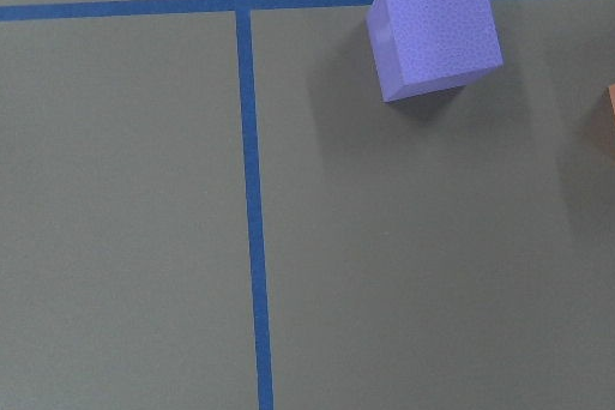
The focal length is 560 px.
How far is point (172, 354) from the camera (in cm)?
37.1
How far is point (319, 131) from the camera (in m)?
0.38
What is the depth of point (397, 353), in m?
0.38
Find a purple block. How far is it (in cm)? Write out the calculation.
Location: (429, 22)
Opposite edges: (372, 45), (493, 19)
Size in pixels = √((493 − 372)² + (45 − 19)²) = 124 px
Real size ≈ 7.6 cm
Distance from the camera = focal length × real size ÷ size in pixels = 560 × 7.6 ÷ 124 = 34.3 cm
